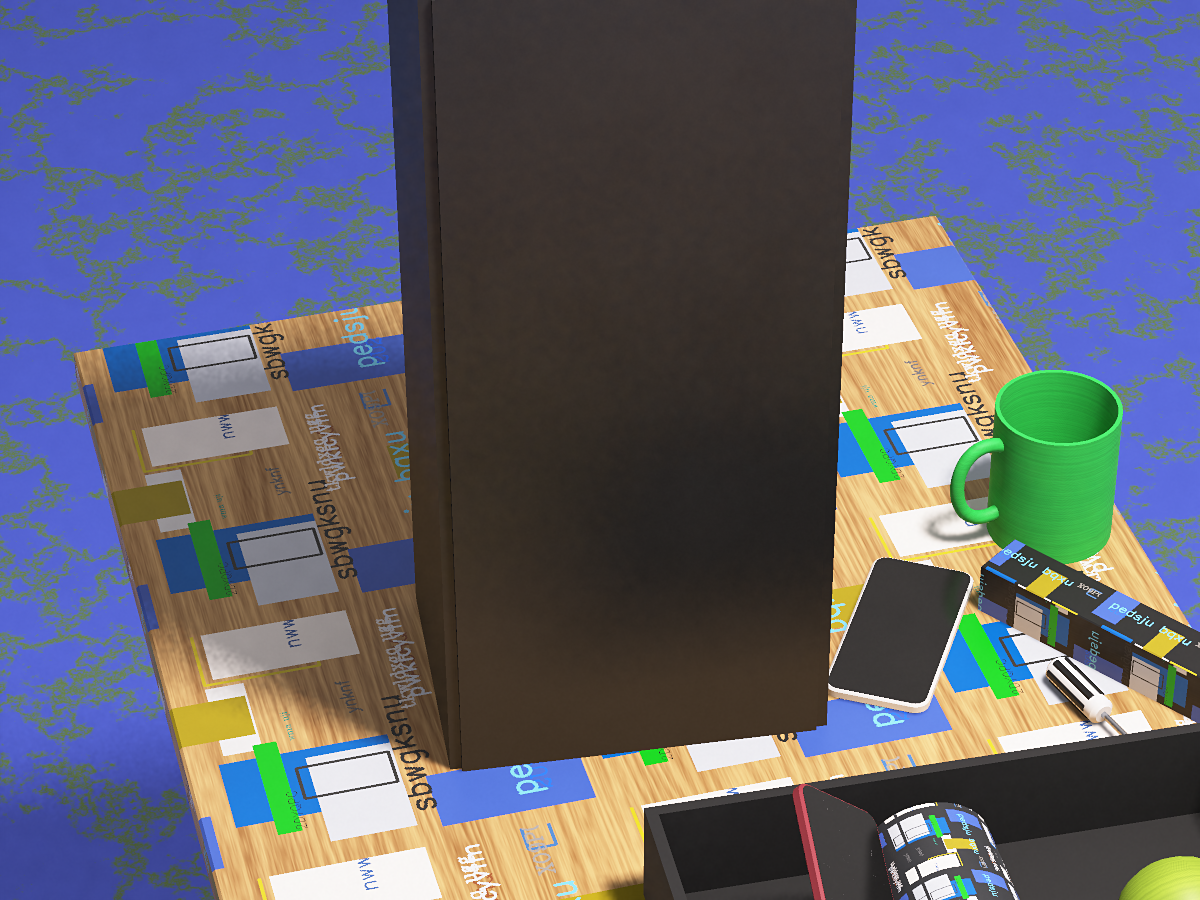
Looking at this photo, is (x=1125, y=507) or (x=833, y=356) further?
(x=1125, y=507)

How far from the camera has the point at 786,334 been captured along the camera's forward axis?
222.7cm

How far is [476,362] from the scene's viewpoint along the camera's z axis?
220.1 centimetres

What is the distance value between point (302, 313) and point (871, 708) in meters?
2.045

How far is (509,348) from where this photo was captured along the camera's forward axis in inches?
86.56

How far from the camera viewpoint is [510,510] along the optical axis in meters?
2.274

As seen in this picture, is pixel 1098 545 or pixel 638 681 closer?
pixel 638 681

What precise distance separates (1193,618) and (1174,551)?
0.115m

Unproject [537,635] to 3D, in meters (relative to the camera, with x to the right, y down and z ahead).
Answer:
(-0.040, 0.119, 2.339)

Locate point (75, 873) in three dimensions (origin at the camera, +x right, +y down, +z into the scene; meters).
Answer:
(-0.522, 0.422, 3.623)

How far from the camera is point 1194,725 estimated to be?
7.607 ft

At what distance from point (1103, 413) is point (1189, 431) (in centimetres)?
165.4

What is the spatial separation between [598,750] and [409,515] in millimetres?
291

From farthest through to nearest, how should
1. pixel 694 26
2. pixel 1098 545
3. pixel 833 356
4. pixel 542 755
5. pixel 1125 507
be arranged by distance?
pixel 1125 507
pixel 1098 545
pixel 542 755
pixel 833 356
pixel 694 26

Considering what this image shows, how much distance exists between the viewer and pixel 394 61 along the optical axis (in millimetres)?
2245

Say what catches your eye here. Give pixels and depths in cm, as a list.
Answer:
- phone [899, 635]: 249.4 cm
- mug [1048, 465]: 251.4 cm

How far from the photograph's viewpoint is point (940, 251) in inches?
113.34

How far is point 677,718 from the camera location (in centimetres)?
240.3
